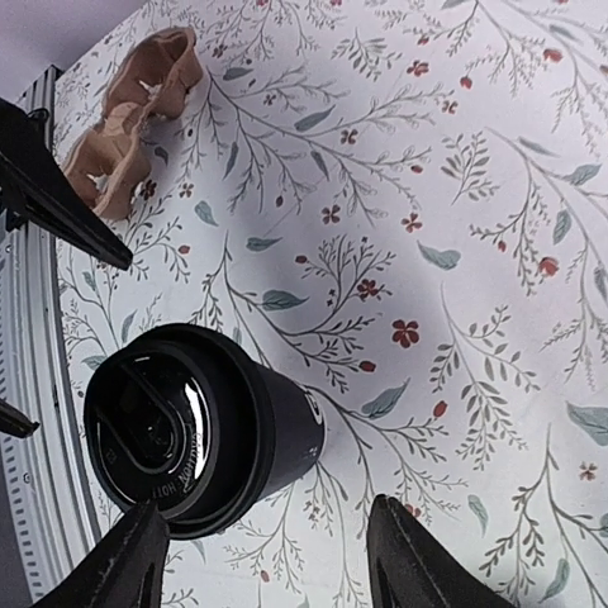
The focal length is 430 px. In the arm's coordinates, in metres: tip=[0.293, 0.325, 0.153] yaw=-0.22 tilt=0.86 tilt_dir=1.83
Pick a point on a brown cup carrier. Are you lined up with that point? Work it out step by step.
Brown cup carrier: pixel (138, 88)
Spot straight below the gripper: (393, 462)
Error right in the picture ~ -0.203 m
Error up in the picture ~ 0.349 m
Picture right, in the arm's axes = (cos(yaw), sin(yaw)) = (cos(-0.22), sin(-0.22)) = (0.976, -0.218)
Picture up, in the arm's axes = (-sin(yaw), cos(yaw)) = (0.218, 0.976)
Move = error right * picture right + error up * picture up = -0.203 * (0.976, -0.218) + 0.349 * (0.218, 0.976) = (-0.122, 0.385) m
Target = tip + move = (0.293, 0.325) + (-0.122, 0.385) = (0.171, 0.710) m
Length of the move = sqrt((-0.122)**2 + 0.385**2) = 0.404 m
Lined up (within 0.02 m)? 0.404 >= 0.02, so no
